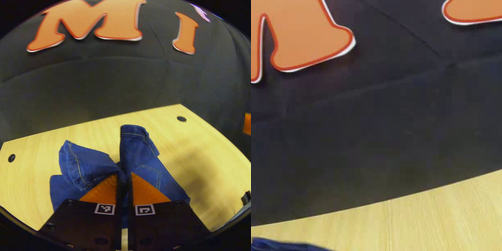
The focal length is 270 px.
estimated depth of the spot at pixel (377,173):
22 inches
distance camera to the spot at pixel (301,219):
25 inches
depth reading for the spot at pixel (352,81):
18 inches
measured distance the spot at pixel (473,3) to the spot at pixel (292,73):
14 inches
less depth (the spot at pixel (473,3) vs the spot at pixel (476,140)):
The spot at pixel (473,3)
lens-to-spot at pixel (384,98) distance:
19 inches
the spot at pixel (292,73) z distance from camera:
18 inches
